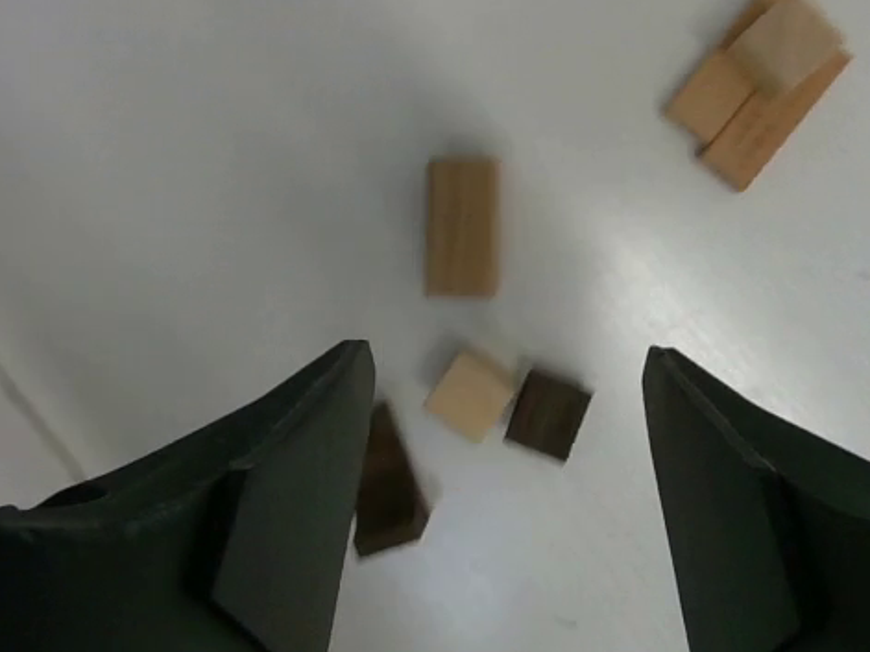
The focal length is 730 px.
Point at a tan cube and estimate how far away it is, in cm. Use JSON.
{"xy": [470, 392], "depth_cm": 32.5}
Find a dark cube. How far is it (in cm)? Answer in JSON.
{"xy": [549, 414], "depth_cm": 32.0}
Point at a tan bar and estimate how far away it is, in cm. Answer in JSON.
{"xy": [462, 226], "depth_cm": 30.7}
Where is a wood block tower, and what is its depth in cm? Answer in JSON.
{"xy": [760, 85], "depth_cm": 31.1}
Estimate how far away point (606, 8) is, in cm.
33.1
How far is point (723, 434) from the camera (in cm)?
9.6
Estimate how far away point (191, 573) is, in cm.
6.9
